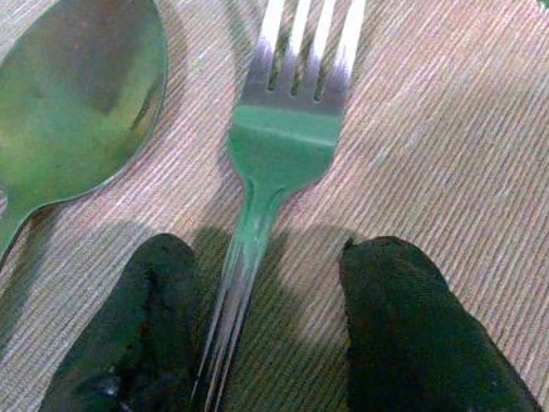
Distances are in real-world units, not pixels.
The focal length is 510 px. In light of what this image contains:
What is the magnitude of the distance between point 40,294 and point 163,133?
4.6 centimetres

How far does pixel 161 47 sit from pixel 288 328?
0.075m

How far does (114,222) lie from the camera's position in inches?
4.28

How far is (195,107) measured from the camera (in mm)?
124

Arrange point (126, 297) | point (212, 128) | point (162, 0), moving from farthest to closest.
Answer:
point (162, 0)
point (212, 128)
point (126, 297)

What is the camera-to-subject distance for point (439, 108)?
0.420ft

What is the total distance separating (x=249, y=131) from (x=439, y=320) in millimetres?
58

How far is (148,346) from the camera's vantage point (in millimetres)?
72

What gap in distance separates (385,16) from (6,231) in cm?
10.9

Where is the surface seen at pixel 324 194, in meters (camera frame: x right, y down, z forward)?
(0.011, -0.003, 0.115)

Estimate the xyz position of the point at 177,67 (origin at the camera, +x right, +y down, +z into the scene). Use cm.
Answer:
(-2.5, -3.6, 13.0)

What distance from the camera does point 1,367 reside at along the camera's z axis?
92 millimetres

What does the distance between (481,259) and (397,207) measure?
2.0 cm

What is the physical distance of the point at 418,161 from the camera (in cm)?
12.0

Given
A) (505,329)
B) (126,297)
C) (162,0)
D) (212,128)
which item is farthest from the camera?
(162,0)

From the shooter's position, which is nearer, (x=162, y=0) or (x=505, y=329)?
(x=505, y=329)

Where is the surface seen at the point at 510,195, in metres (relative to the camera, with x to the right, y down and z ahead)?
(0.052, -0.002, 0.117)

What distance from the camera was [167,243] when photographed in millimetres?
99

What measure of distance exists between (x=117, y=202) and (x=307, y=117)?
0.046 m

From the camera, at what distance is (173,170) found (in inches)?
4.55

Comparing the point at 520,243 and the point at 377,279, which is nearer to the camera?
the point at 377,279

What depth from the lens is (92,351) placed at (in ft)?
0.218

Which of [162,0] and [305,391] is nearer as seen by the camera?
[305,391]
